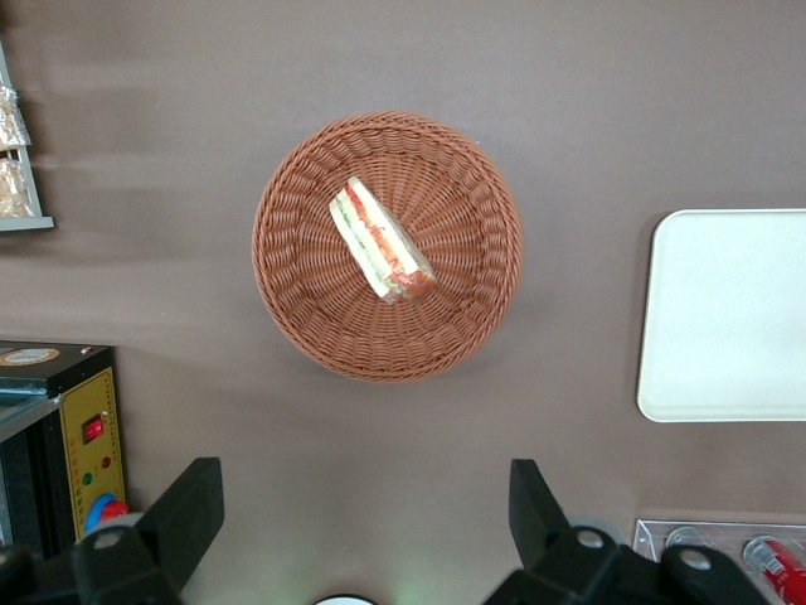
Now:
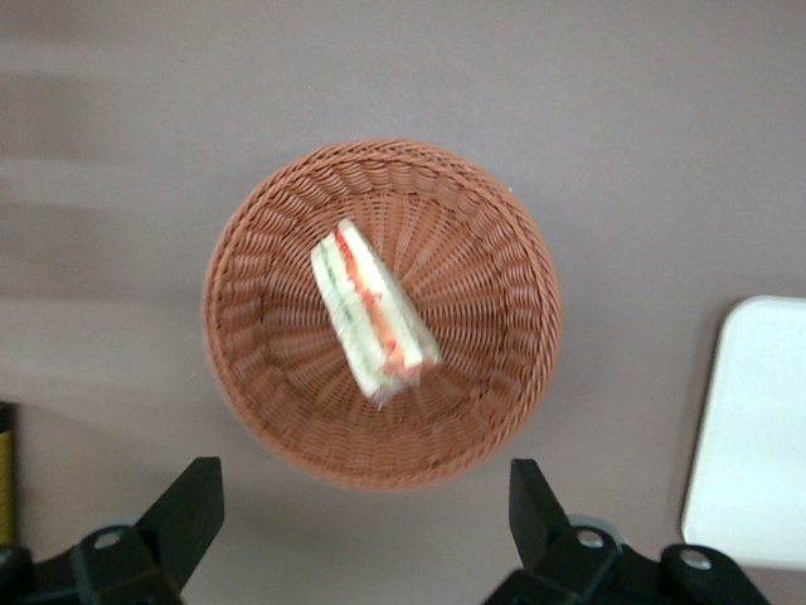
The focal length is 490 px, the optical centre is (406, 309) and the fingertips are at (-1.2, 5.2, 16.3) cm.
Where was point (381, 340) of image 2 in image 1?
[387, 258]
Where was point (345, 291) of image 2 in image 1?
[358, 228]
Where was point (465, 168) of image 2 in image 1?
[439, 128]
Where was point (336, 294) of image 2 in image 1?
[352, 231]
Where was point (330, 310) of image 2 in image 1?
[348, 243]
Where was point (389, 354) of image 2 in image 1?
[394, 267]
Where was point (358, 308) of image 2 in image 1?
[368, 238]
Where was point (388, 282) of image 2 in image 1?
[389, 219]
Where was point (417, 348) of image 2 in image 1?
[414, 263]
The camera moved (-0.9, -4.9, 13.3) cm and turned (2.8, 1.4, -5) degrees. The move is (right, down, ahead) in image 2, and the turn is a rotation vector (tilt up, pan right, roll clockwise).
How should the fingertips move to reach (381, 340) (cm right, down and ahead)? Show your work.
In image 1: (387, 258)
Lens distortion: small
With the camera's turn undone = (387, 258) rotated by (-2.8, -1.4, 5) degrees = (379, 280)
Parallax in y = 280 - 340 = -60 px
Pixels from centre = 280 - 309 = -29 px
Depth = (focal length * move down - pixels from centre * move ahead) / parallax = (490 * (-4.9) - (-29) * 13.3) / (-60) = (-2401 - (-385.7)) / (-60) = -2015.3 / (-60) = 33.6 cm
Right of the camera = (x - centre x) * depth / focal length = (381 - 406) * 33.6 / 490 = -1.7 cm
Down from the camera = (y - centre y) * depth / focal length = (340 - 309) * 33.6 / 490 = 2.1 cm
From the fingertips = (right, down, depth) - fingertips = (-1.7, 2.1, 33.6) - (-1.2, 5.2, 16.3) = (-0.5, -3.1, 17.3) cm
Between the fingers? no
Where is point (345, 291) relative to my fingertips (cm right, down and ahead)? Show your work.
In image 1: (358, 228)
Lens distortion: small
With the camera's turn undone = (358, 228) rotated by (-2.8, -1.4, 5) degrees = (352, 248)
Parallax in y = 248 - 291 = -43 px
Pixels from centre = 248 - 309 = -61 px
Depth = (focal length * move down - pixels from centre * move ahead) / parallax = (490 * (-4.9) - (-61) * 13.3) / (-43) = (-2401 - (-811.3)) / (-43) = -1589.7 / (-43) = 37.0 cm
Right of the camera = (x - centre x) * depth / focal length = (345 - 406) * 37.0 / 490 = -4.6 cm
Down from the camera = (y - centre y) * depth / focal length = (291 - 309) * 37.0 / 490 = -1.4 cm
From the fingertips = (right, down, depth) - fingertips = (-4.6, -1.4, 37.0) - (-1.2, 5.2, 16.3) = (-3.4, -6.6, 20.7) cm
Between the fingers? no
